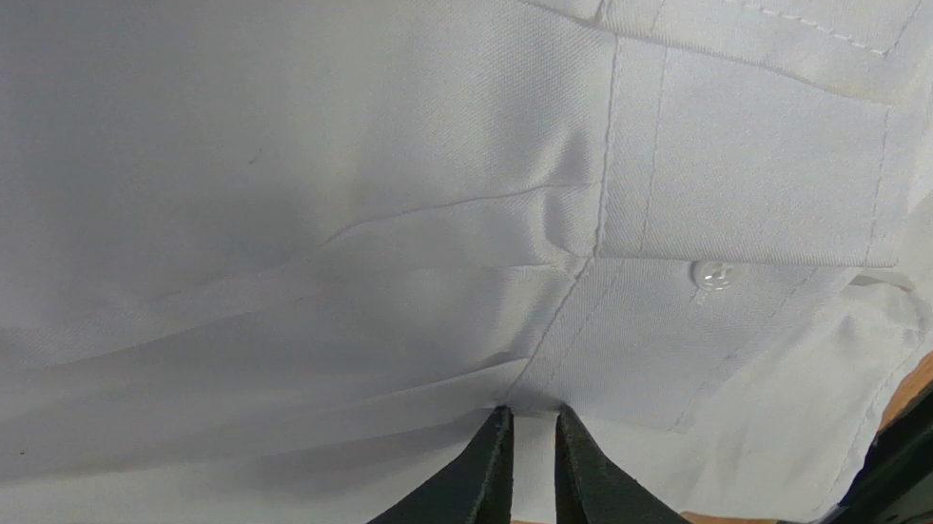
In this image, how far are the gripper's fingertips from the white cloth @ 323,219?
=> 0.071 m
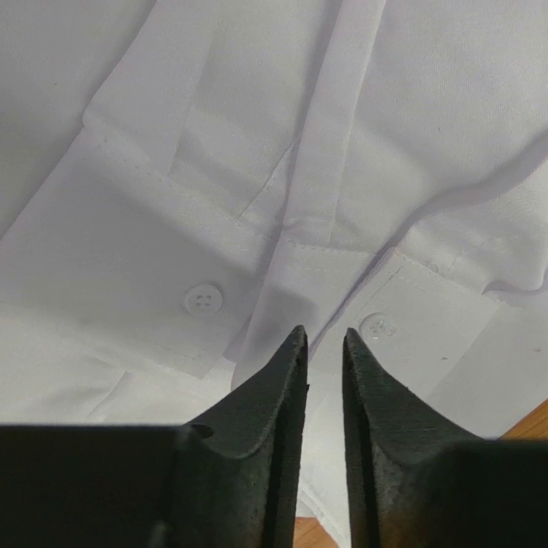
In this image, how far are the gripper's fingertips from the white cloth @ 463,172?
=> 0.070 m
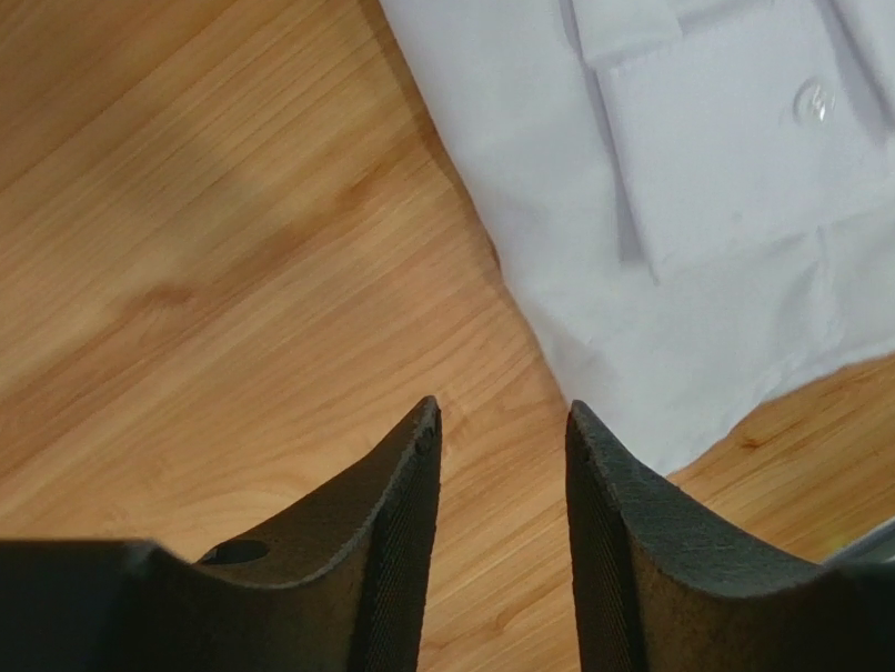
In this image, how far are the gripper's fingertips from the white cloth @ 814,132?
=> 0.127 m
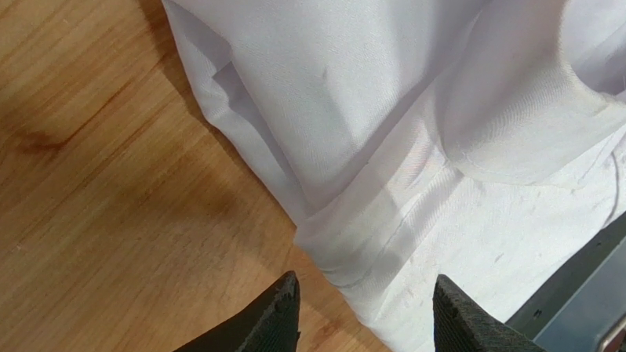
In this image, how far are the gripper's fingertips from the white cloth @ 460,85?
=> 0.063 m
